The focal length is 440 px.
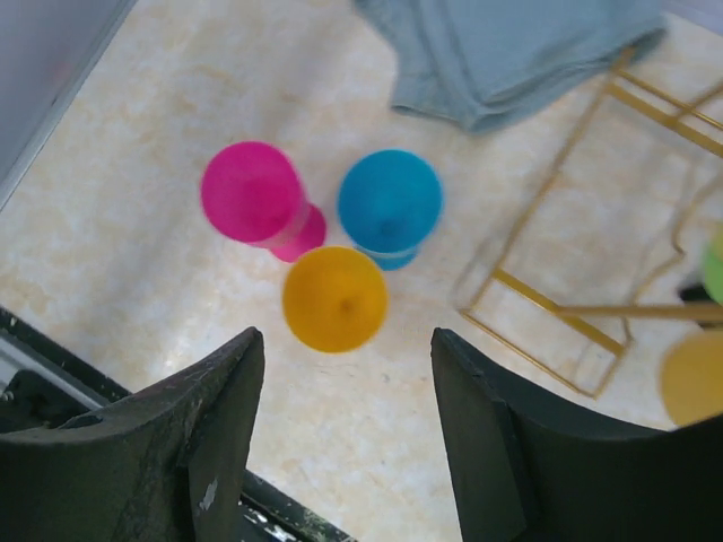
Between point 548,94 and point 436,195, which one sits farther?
point 548,94

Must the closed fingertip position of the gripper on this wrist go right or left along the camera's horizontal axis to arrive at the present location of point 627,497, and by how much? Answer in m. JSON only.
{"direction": "right", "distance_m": 0.034}

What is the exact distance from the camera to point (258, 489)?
1.600 ft

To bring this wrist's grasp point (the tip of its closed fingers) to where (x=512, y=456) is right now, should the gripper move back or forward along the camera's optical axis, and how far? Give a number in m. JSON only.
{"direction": "back", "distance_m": 0.074}

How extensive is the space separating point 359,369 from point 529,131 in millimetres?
336

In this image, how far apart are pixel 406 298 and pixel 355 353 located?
3.31 inches

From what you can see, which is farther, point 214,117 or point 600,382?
point 214,117

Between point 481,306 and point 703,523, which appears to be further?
point 481,306

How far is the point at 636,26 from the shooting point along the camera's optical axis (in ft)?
1.494

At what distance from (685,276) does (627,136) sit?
0.170m

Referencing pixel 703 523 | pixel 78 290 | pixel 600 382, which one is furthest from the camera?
pixel 78 290

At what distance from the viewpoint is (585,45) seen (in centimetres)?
48.7

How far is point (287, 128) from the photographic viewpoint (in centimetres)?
53.1

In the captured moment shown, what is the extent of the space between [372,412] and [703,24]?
0.587 m

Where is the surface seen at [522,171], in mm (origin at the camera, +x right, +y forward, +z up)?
(185, 505, 119)

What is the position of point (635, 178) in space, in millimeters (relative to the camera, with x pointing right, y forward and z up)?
(310, 496, 108)

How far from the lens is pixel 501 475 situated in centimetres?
8.1

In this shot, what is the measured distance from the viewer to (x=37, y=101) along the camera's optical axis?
1.933 ft

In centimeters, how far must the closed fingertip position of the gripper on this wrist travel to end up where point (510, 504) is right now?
8.1

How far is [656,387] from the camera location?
47.1cm

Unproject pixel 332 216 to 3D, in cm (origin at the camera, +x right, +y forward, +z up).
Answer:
(-3.3, 51.5, 6.8)

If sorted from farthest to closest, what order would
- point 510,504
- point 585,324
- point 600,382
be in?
point 600,382 > point 585,324 > point 510,504

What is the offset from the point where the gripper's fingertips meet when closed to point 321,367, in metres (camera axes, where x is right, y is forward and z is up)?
(-0.041, 0.349, -0.084)

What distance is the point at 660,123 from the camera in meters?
0.457

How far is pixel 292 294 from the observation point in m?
0.346

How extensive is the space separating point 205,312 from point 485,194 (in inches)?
13.80

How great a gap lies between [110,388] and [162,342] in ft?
0.270
